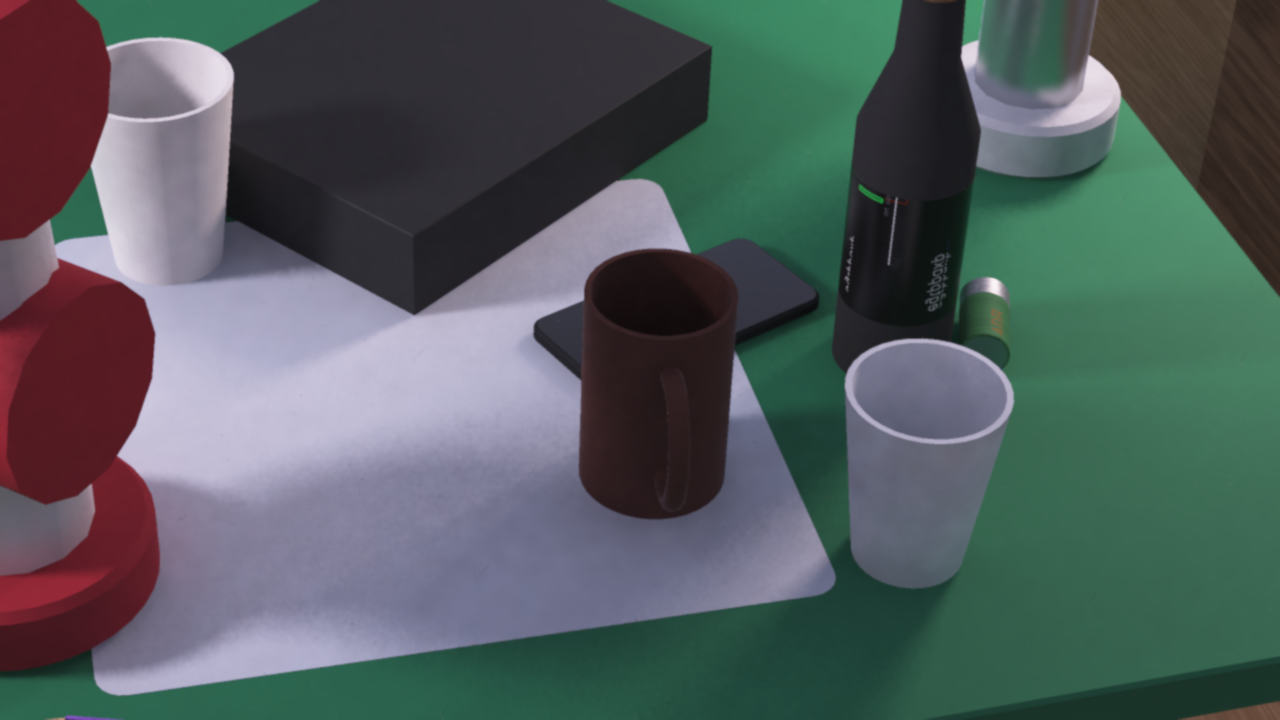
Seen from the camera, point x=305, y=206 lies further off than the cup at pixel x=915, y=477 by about 21 cm.
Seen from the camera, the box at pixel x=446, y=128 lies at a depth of 135 cm.
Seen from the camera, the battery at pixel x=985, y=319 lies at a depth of 127 cm.
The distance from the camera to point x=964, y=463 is 110 cm.
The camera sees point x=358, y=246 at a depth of 130 cm.
